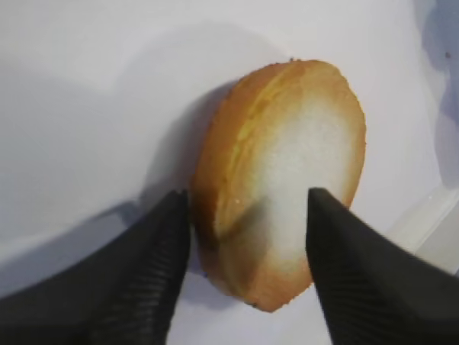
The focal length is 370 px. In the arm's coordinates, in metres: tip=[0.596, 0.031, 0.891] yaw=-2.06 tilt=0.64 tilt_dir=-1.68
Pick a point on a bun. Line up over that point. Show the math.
Bun: at (282, 170)
Where the gripper would land: (247, 230)
Offset right in the picture ≈ 0.014 m
Offset up in the picture ≈ 0.019 m
Picture right, in the arm's axes = (cos(yaw), sin(yaw)) = (cos(-2.06), sin(-2.06)) = (-0.470, -0.883)
Picture up, in the arm's axes = (-sin(yaw), cos(yaw)) = (0.883, -0.470)
Move = offset right × picture right + offset up × picture up = 0.014 × (-0.470, -0.883) + 0.019 × (0.883, -0.470) = (0.010, -0.021) m
Target = tip + move = (0.596, 0.031) + (0.010, -0.021) = (0.606, 0.010) m
Length of the move = √(0.010² + (-0.021)²) = 0.023 m
Already lined up (within 0.02 m)? 0.023 ≥ 0.02, so no
